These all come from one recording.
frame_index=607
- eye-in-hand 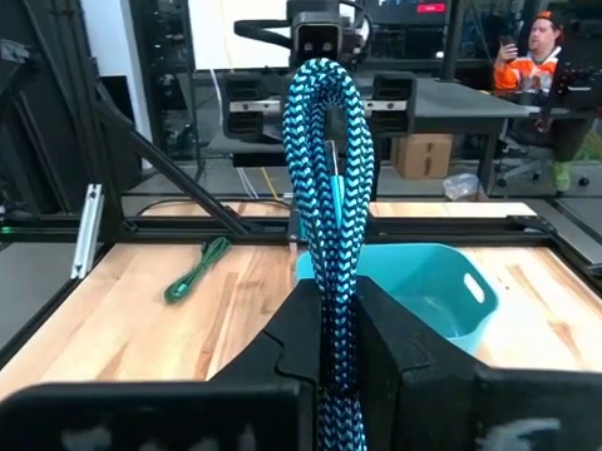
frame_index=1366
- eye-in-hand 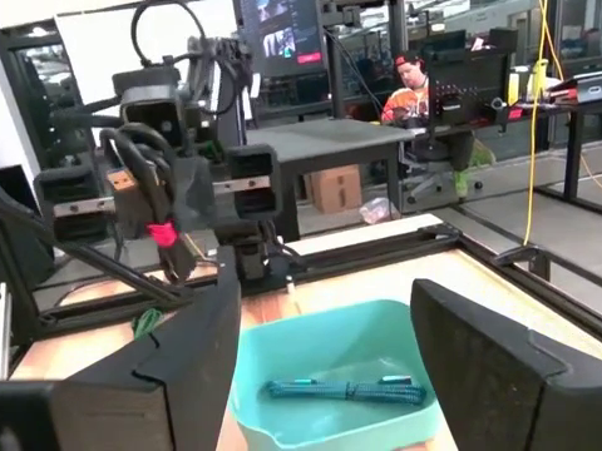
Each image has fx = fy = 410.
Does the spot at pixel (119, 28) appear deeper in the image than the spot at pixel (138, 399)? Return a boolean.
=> true
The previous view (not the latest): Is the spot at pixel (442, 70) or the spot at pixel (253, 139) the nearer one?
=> the spot at pixel (253, 139)
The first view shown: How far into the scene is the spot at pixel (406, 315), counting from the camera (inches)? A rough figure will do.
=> 3 in
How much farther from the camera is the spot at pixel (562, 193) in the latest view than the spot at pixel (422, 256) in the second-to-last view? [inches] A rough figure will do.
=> 101 in
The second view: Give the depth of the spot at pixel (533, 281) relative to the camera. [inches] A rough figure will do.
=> 23 in
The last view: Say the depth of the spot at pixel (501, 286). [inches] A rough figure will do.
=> 24 in
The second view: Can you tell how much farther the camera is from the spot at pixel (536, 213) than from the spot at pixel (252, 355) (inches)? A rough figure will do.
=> 96 in
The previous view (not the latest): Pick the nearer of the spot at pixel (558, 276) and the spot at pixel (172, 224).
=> the spot at pixel (558, 276)
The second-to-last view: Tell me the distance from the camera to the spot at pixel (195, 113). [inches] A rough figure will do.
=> 130 in
